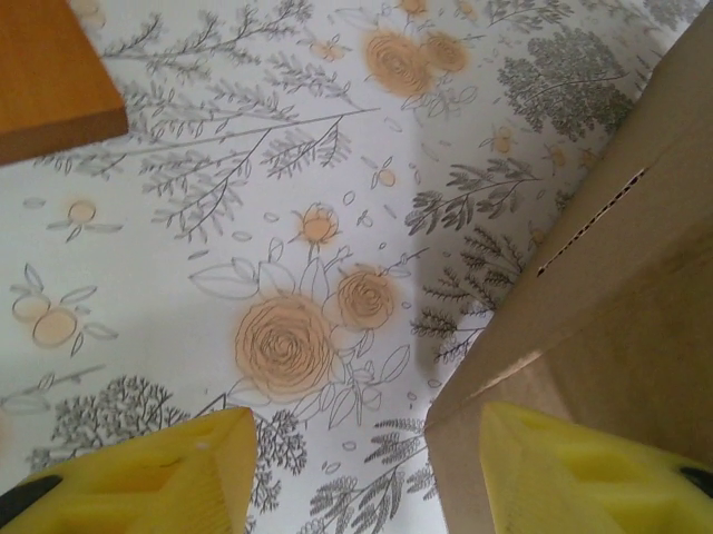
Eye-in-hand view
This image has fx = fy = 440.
Panning which way, left or right, would carry the box seen at (597, 342) out of view before it ever reaches the centre? -> left
After the wrist spins the camera 180 degrees about its viewing axis, where does the wooden board seen at (60, 100) appear, right or left? -> right
